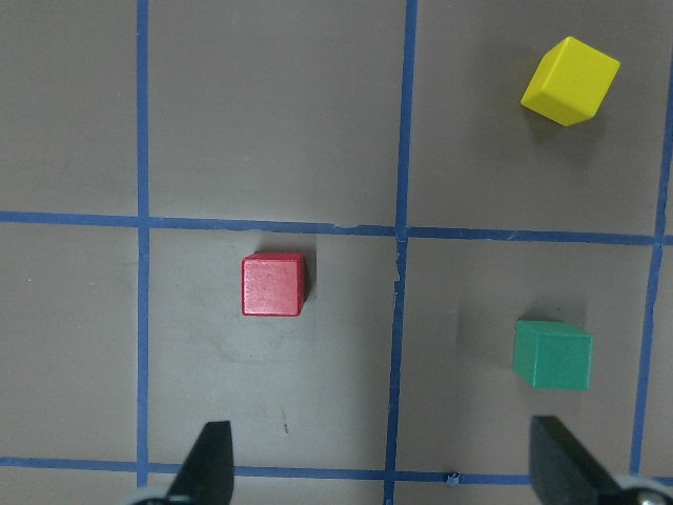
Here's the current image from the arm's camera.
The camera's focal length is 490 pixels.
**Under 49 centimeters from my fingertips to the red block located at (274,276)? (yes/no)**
Yes.

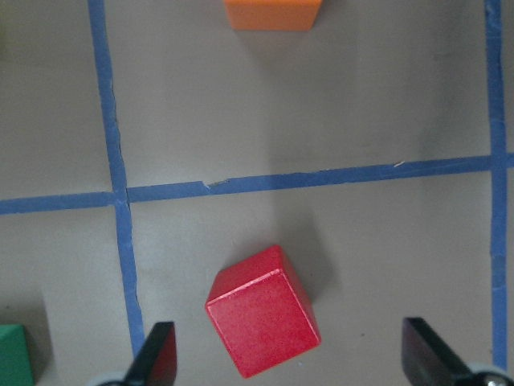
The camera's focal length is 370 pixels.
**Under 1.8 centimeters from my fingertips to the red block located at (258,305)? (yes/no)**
No.

